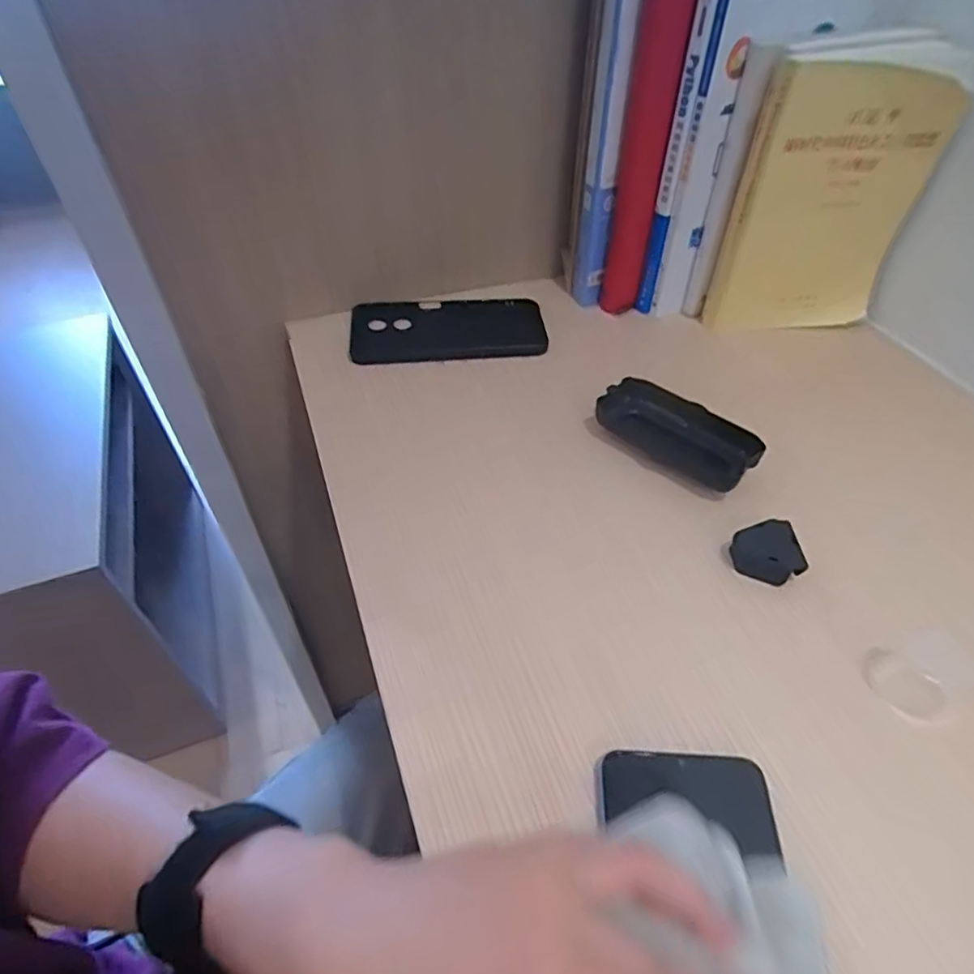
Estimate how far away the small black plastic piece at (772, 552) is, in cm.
36.2
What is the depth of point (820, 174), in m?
0.46
